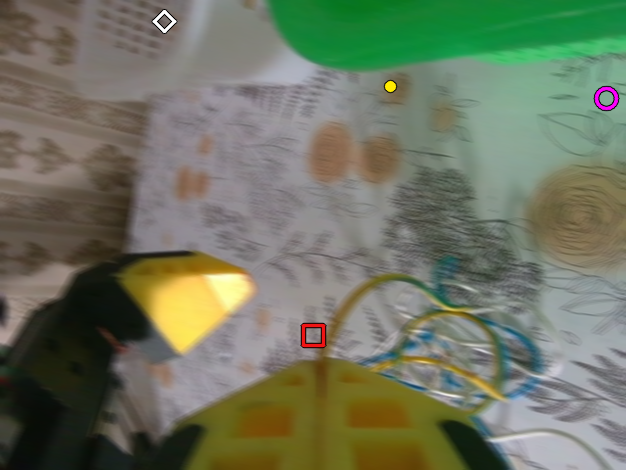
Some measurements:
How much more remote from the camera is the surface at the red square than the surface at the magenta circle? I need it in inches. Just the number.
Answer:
4.1
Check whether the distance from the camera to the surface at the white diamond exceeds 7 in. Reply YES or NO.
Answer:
YES.
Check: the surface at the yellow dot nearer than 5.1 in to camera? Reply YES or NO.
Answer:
NO.
